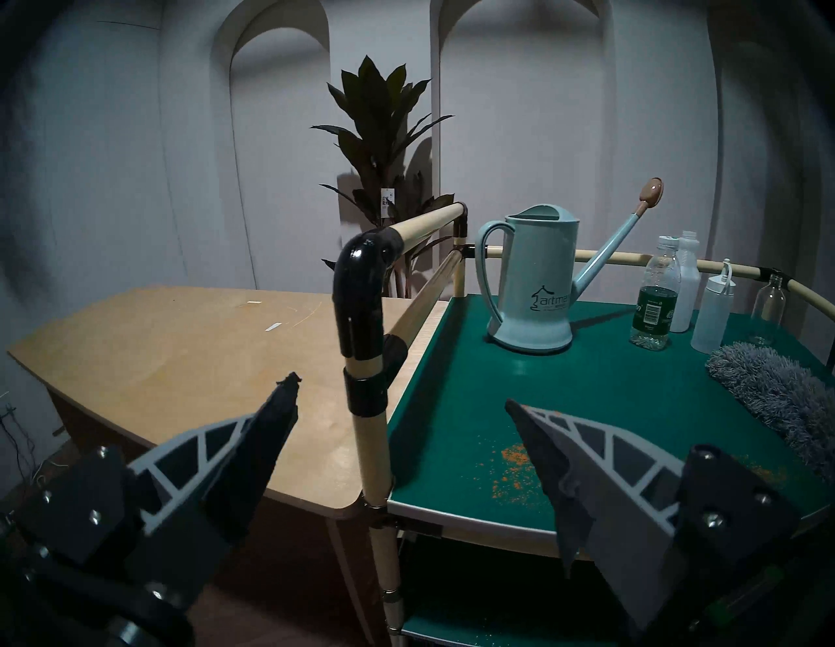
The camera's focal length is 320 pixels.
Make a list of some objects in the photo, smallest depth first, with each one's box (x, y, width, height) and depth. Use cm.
white plastic bottle: [691, 258, 44, 96]; 43.6 cm
light blue watering can: [475, 178, 188, 176]; 46.8 cm
clear plastic bottle: [630, 236, 51, 115]; 47.1 cm
white squeeze bottle: [670, 231, 30, 102]; 50.2 cm
green potted plant: [311, 56, 143, 242]; 114.7 cm

